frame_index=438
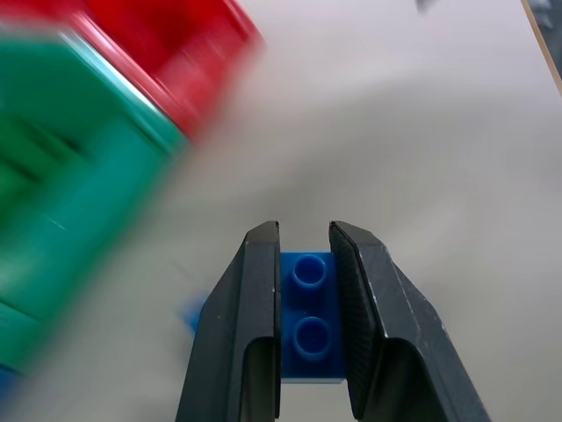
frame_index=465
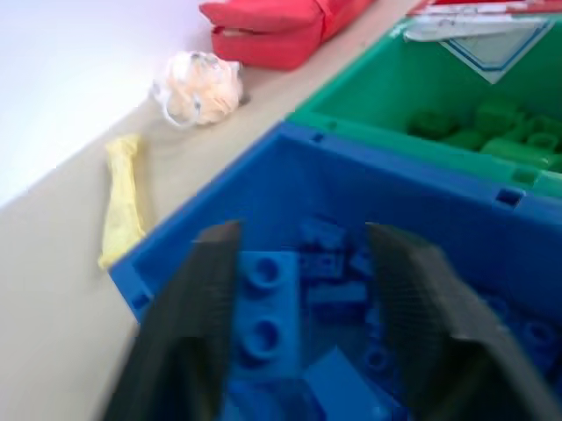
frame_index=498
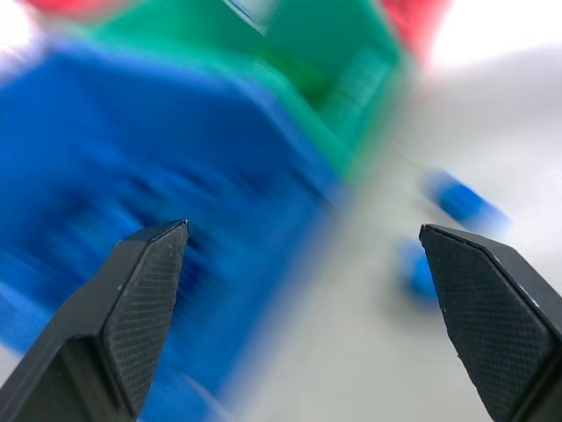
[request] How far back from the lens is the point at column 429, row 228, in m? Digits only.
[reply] 0.098
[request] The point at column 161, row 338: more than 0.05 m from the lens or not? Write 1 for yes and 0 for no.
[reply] 1
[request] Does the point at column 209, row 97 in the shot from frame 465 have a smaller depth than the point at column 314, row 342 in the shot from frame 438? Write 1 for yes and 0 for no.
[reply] 0
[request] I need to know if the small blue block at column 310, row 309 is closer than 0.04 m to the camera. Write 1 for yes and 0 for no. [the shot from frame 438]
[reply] 0
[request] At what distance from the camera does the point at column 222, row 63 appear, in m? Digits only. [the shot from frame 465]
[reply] 0.362
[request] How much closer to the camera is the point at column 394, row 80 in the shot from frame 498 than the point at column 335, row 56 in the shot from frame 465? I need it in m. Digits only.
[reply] 0.197
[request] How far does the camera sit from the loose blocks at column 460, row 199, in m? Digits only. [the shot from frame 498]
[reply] 0.186
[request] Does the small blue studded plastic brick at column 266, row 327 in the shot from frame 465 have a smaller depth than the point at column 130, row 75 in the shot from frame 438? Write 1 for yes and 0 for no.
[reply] 1
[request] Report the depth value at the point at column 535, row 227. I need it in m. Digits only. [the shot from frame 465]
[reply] 0.112
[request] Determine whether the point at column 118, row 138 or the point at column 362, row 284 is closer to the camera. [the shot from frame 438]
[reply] point at column 362, row 284
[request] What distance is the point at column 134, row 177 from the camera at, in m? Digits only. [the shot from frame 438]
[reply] 0.177
